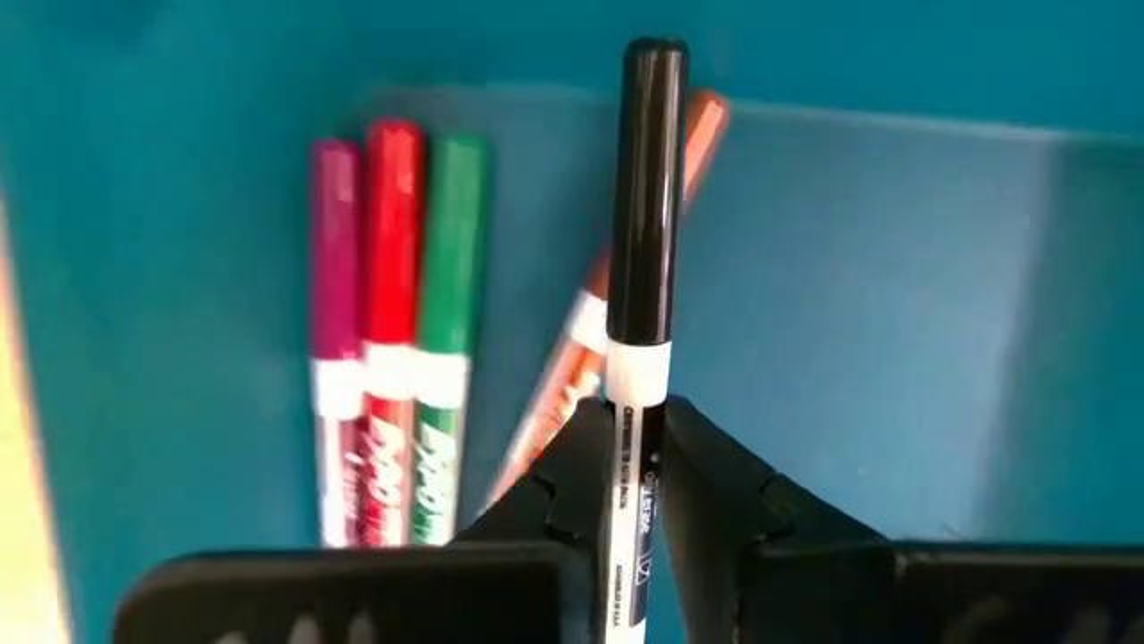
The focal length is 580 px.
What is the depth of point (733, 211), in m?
0.13
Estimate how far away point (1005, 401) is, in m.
0.14
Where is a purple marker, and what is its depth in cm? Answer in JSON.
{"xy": [335, 360], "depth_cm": 12.4}
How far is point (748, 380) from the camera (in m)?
0.14
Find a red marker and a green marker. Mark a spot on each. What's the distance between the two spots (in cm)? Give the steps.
Red marker: at (395, 135), depth ~ 11.4 cm
Green marker: at (458, 172), depth ~ 11.8 cm
Gap across the image ~ 1.3 cm
Depth gap = 11.8 - 11.4 = 0.4 cm
Total distance = sqrt(gap across the image**2 + depth gap**2) = sqrt(1.3**2 + 0.4**2) = 1.4 cm
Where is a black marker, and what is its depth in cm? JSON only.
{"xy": [649, 160], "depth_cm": 8.7}
